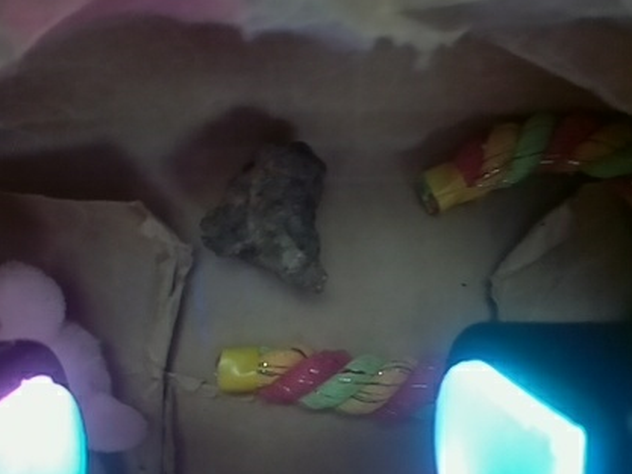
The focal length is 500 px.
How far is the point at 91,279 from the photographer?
139 millimetres

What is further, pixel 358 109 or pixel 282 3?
pixel 358 109

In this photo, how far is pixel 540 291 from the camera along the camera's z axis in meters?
0.156

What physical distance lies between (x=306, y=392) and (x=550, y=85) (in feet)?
0.352

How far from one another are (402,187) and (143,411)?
3.97 inches

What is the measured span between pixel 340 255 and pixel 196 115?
60 millimetres

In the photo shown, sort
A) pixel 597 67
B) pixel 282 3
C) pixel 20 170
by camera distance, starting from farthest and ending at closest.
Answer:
pixel 20 170
pixel 597 67
pixel 282 3

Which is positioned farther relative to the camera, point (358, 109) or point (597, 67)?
point (358, 109)

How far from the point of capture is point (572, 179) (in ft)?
0.507

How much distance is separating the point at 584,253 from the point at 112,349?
14.0 centimetres

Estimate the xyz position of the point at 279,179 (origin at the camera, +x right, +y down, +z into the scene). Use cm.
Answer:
(-0.9, -1.5, 12.9)

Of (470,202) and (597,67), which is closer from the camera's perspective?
(597,67)

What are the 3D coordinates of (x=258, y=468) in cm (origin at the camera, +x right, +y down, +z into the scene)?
(-1.6, 6.8, 14.8)

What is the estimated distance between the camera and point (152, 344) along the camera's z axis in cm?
14.2

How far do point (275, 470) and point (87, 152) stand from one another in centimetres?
10.9

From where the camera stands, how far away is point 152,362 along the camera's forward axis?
0.466 ft

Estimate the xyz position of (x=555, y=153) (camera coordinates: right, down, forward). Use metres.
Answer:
(0.067, -0.023, 0.146)

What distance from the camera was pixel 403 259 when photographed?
157 millimetres

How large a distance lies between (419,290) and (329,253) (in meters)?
0.029

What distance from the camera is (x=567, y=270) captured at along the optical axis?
15.6 cm

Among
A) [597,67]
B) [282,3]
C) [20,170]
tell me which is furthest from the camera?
[20,170]

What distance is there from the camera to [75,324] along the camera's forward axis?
0.137 meters

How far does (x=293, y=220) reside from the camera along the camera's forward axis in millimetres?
127
